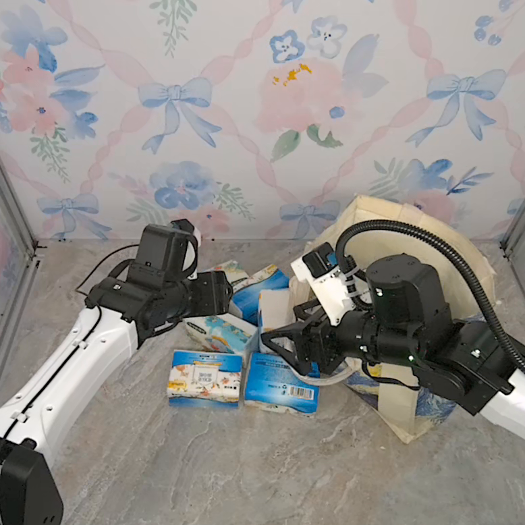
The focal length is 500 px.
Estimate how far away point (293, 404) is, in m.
0.915
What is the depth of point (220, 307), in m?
0.757
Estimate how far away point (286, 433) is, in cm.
93.4
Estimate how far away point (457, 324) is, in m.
0.547
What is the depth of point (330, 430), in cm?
93.6
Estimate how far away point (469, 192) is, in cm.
116.5
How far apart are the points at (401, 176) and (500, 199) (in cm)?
26.1
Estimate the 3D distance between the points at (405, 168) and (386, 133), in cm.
10.4
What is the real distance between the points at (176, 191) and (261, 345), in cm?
43.0
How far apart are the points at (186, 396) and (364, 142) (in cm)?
64.2
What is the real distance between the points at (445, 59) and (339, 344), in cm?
65.5
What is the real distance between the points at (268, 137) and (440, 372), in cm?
70.8
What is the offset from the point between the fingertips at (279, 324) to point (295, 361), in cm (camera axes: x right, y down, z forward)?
1.3, 4.1, -7.4
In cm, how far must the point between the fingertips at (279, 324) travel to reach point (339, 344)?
11.0
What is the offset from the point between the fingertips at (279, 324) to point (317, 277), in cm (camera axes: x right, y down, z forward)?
3.7, -6.1, -9.5
